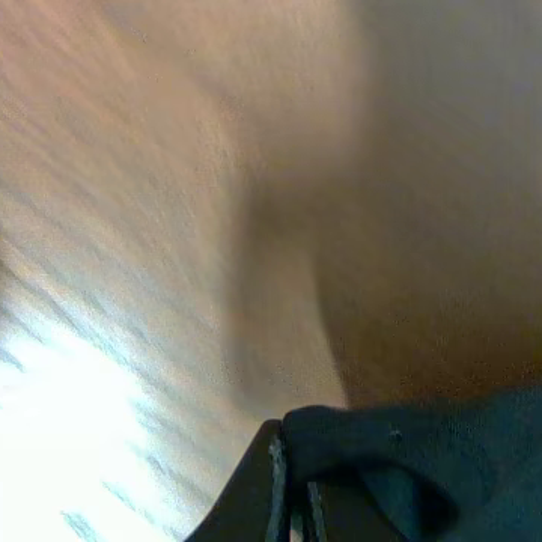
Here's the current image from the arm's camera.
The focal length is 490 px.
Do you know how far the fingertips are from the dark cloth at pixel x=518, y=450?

10.4 cm

